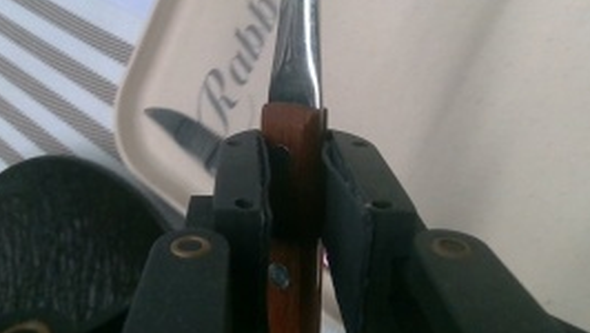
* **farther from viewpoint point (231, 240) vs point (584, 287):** point (584, 287)
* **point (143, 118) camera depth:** 0.229 m
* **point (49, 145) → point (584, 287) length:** 0.256 m
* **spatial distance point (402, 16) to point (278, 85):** 0.090 m
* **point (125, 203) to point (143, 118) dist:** 0.044 m
